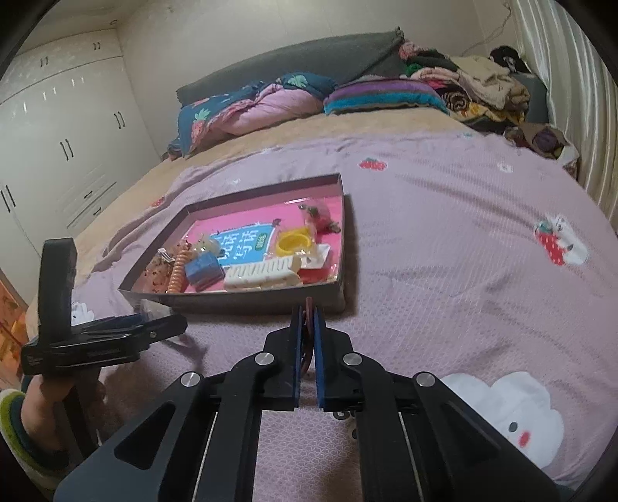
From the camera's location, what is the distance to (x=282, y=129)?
3.308 feet

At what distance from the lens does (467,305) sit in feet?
0.55

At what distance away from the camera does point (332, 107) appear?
102.7 centimetres

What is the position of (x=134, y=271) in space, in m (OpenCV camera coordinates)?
(-0.263, 0.026, 0.292)

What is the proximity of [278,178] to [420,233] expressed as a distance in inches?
12.79

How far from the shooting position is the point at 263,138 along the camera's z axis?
94.3 centimetres

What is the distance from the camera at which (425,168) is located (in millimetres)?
367

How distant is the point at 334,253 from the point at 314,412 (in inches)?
6.66

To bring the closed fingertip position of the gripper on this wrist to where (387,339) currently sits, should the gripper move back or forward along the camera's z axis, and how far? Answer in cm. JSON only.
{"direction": "forward", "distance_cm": 4.3}

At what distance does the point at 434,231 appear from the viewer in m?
0.25

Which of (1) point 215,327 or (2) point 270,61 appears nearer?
(1) point 215,327

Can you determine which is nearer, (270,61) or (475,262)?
(475,262)

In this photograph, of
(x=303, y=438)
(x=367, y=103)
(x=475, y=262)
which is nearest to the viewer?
(x=303, y=438)

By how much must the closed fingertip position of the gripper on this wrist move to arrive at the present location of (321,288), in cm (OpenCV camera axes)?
(1.1, -0.9, 5.9)

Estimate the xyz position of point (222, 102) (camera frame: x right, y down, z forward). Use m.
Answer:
(-0.498, -0.896, 1.126)

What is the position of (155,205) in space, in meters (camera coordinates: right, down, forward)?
(-0.415, -0.133, 0.543)

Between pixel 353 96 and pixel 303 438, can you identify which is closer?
pixel 303 438

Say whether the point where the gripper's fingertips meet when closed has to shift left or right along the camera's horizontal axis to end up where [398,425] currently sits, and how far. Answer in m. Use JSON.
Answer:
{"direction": "right", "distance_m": 0.021}

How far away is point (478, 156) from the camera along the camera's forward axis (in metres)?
0.37

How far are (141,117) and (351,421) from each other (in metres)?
3.30

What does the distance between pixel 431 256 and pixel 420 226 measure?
2.15 inches

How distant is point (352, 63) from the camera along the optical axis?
1444 millimetres

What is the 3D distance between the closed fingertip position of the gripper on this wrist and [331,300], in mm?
70

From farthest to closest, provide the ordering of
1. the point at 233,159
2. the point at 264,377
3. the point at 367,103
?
the point at 367,103
the point at 233,159
the point at 264,377

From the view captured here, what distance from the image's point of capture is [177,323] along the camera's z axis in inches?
7.17

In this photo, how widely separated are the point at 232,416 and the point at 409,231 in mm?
263

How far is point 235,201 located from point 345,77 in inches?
71.26
